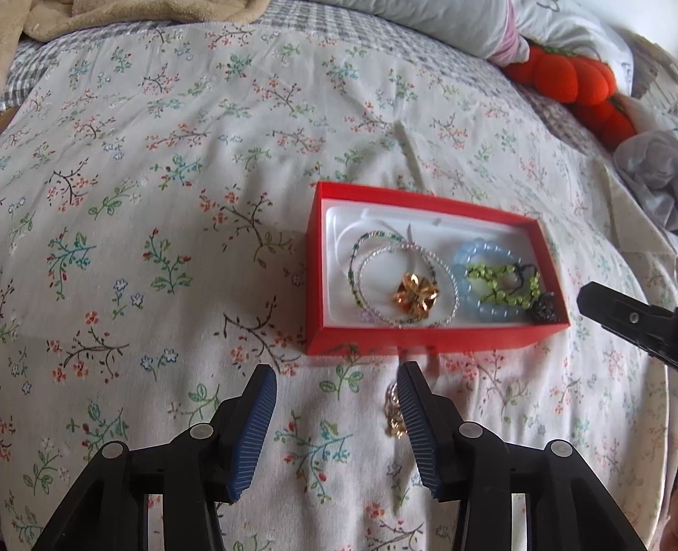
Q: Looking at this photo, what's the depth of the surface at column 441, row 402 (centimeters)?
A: Estimated at 8.8 cm.
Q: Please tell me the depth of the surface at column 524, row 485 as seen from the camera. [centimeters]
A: It's about 5.8 cm away.
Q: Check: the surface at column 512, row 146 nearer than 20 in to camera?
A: Yes.
